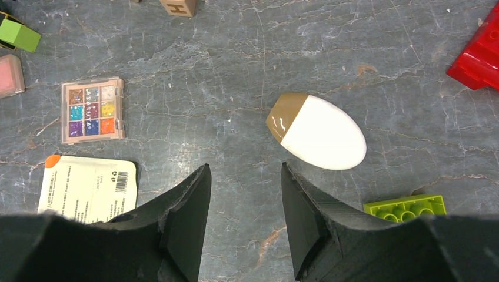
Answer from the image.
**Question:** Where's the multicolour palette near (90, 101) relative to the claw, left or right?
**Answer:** Looks like left.

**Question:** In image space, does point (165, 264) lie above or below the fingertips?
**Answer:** In the image, point (165, 264) is below the fingertips.

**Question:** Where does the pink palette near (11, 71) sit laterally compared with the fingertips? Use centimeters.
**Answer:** 27.8 cm to the left, roughly.

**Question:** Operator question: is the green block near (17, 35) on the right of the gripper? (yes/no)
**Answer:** No.

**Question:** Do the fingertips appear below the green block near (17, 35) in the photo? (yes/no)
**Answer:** Yes.

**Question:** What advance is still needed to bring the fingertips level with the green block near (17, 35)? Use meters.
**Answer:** The green block near (17, 35) is 0.194 m ahead.

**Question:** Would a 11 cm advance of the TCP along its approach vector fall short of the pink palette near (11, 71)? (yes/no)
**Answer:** Yes.

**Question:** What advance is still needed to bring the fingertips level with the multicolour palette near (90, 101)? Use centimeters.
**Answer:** 13.7 cm more.

